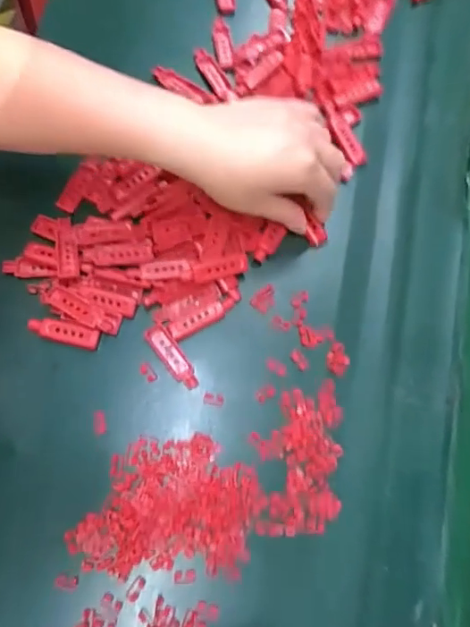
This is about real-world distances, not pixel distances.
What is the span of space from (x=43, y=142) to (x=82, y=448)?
0.214 meters

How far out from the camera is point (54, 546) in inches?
13.32

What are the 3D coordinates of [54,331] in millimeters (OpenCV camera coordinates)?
(-136, 14, 384)

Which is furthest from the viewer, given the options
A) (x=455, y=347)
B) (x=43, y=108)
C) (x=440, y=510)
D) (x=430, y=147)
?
(x=430, y=147)

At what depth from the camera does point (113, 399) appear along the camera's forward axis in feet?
1.230

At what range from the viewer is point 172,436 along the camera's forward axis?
14.68 inches

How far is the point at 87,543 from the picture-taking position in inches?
13.41

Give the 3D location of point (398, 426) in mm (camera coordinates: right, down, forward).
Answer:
(123, 86, 398)

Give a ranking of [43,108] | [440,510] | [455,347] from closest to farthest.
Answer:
[43,108], [440,510], [455,347]

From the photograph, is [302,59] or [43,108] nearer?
[43,108]

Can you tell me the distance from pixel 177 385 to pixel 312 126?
212 millimetres

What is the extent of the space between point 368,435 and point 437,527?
0.077 metres

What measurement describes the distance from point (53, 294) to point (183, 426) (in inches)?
5.61

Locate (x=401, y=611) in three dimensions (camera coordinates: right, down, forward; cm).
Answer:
(11.1, 19.8, 34.6)

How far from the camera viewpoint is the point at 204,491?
355 millimetres

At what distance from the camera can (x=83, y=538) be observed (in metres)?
0.341

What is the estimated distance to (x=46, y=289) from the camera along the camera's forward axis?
0.395 m

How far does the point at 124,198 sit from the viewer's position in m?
0.421

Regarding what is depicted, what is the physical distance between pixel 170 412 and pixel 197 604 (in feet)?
0.424

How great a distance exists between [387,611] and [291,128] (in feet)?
1.083

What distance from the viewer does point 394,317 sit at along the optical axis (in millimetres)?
434

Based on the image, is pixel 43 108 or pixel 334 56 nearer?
pixel 43 108

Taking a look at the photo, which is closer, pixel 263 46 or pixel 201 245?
pixel 201 245
